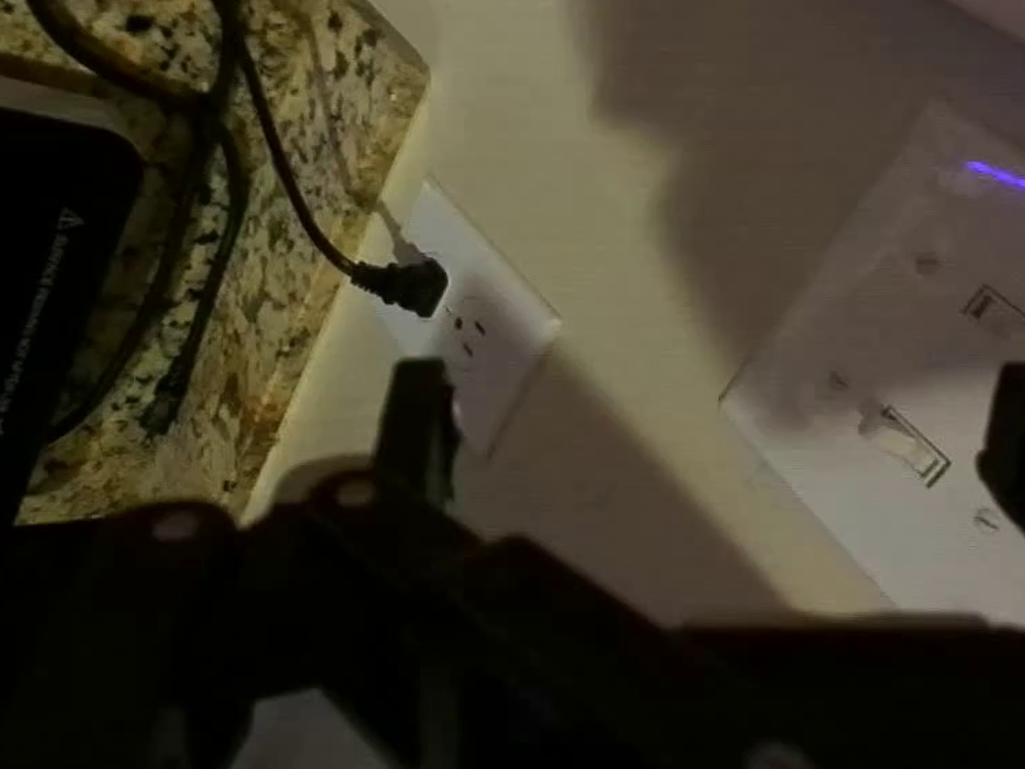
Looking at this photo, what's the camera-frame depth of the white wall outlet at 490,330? 45.5 cm.
